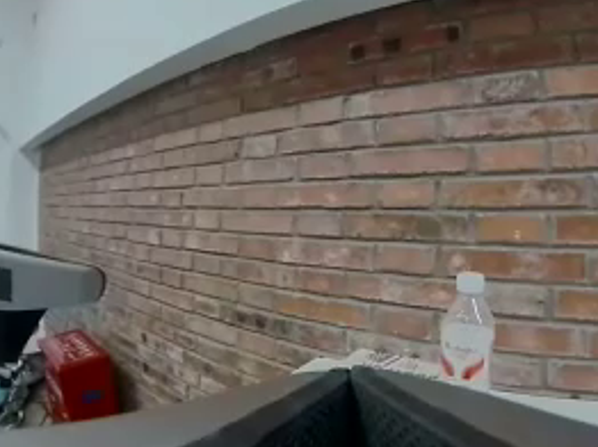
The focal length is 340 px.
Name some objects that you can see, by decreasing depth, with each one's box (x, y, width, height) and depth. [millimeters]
- red box: [39, 331, 80, 91]; 939 mm
- clear plastic bottle: [441, 271, 54, 119]; 374 mm

